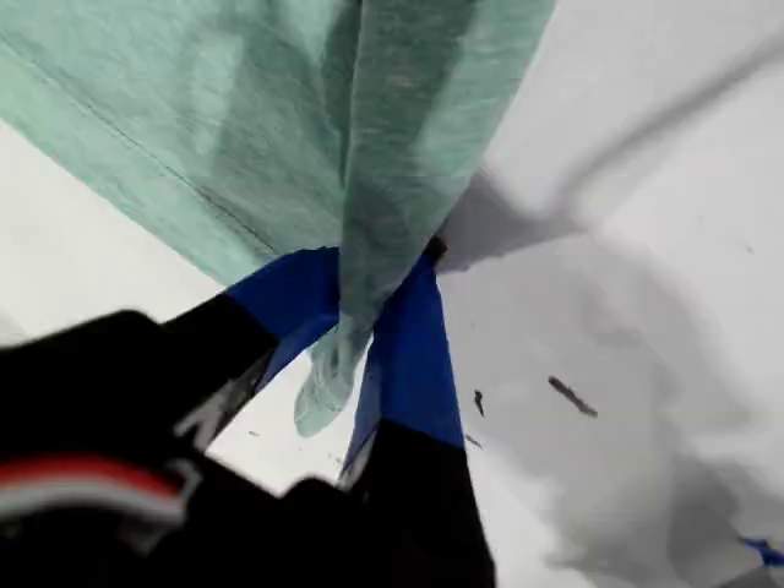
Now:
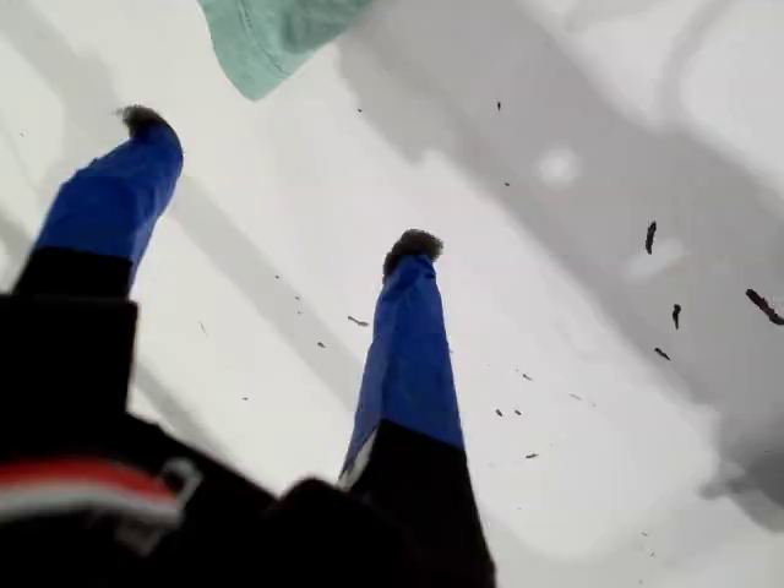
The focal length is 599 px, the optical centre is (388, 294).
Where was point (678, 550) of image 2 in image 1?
out of view
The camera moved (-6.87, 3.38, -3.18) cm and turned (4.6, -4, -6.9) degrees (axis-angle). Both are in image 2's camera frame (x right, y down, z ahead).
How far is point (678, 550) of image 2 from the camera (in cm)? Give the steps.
Same point in image 1: out of view, so can't triangulate
Estimated depth ≈ 26.0 cm
